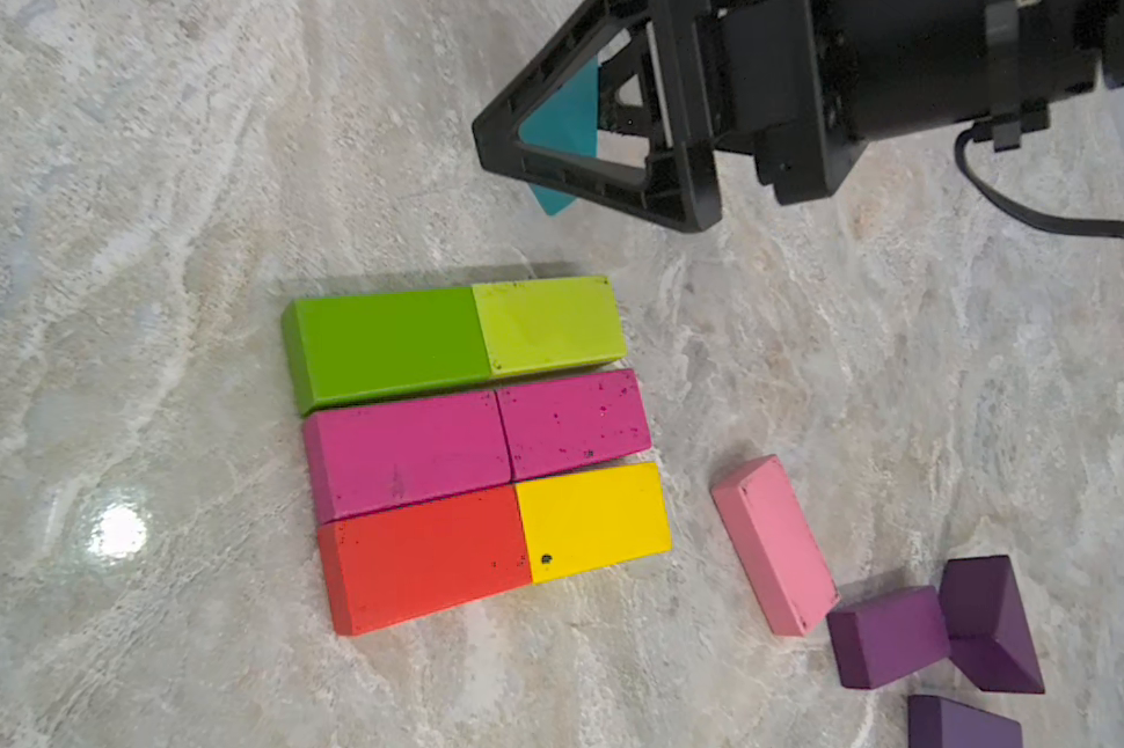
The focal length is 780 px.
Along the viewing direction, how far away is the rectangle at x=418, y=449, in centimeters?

23

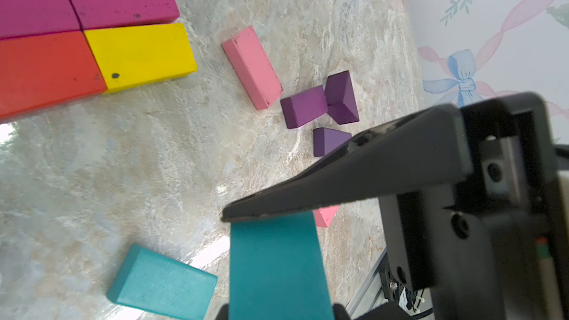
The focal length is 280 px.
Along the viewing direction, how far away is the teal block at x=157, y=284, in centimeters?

17

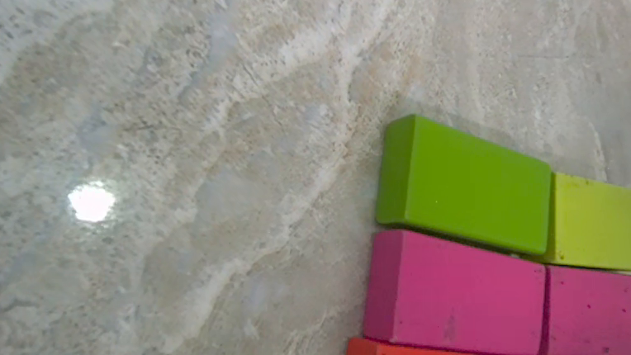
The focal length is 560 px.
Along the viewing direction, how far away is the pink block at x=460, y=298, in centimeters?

16

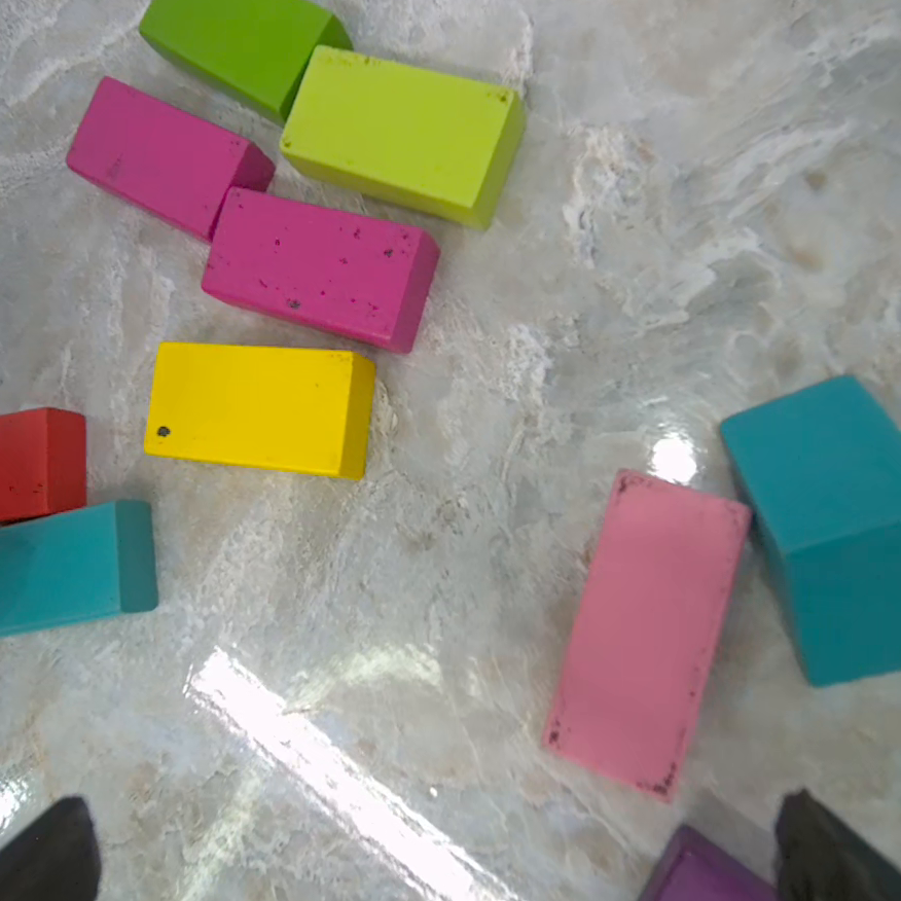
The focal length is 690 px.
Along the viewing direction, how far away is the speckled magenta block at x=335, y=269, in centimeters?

18

